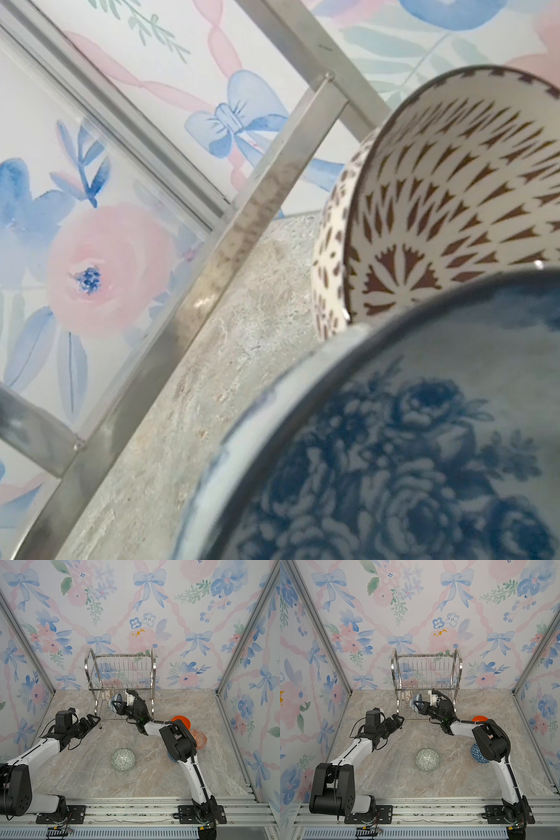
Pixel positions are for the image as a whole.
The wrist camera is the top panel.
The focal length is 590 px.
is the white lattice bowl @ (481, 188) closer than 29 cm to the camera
Yes
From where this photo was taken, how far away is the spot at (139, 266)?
Roughly 60.9 cm
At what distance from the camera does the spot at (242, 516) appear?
Roughly 7.5 cm
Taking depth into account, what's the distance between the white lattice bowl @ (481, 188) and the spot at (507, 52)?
Roughly 14.5 cm
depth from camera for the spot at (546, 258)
Roughly 21.6 cm
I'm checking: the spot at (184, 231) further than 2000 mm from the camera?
No
